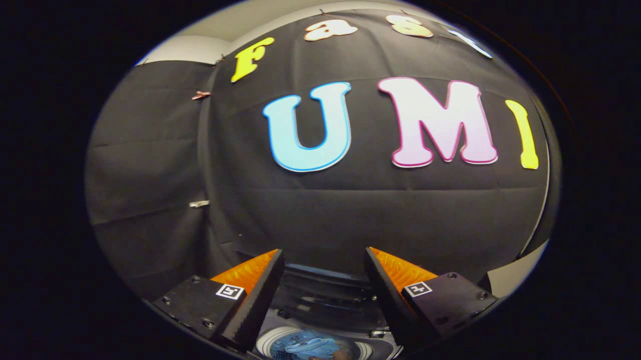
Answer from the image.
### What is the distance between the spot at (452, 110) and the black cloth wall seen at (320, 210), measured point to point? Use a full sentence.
The Euclidean distance from the spot at (452, 110) to the black cloth wall seen at (320, 210) measures 56 cm.

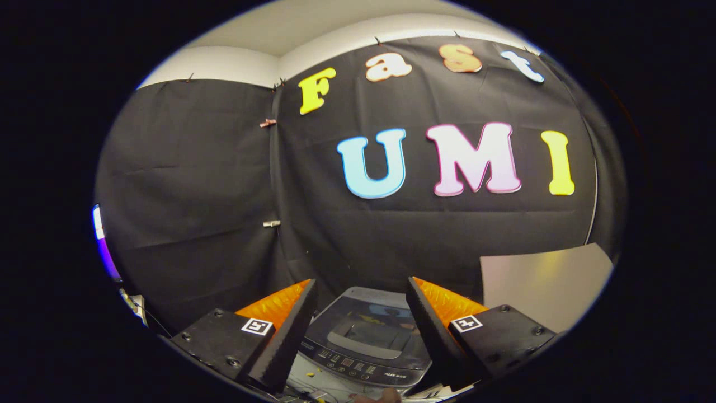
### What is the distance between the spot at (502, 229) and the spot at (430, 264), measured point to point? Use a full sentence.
The Euclidean distance from the spot at (502, 229) to the spot at (430, 264) measures 36 cm.

